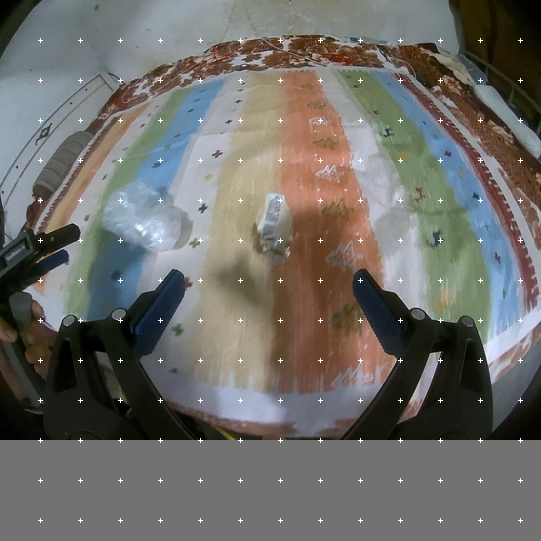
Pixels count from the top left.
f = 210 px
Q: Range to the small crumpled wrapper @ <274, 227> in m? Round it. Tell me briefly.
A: Somewhere near 0.24 m.
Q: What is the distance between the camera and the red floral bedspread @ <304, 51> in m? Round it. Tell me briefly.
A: About 0.67 m from the camera.
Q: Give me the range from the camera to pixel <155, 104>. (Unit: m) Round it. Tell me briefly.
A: Looks like 0.64 m.
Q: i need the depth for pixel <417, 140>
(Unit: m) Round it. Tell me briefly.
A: That's 0.33 m.
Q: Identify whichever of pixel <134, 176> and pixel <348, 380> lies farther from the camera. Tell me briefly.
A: Farther: pixel <134, 176>
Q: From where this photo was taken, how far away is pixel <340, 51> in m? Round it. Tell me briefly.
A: Maybe 0.63 m.
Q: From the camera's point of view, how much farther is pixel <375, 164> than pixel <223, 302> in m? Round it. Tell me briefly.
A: Pixel <375, 164> is farther by 0.09 m.
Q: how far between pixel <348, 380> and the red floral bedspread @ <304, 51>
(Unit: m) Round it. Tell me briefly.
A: Best guess: 1.00 m.
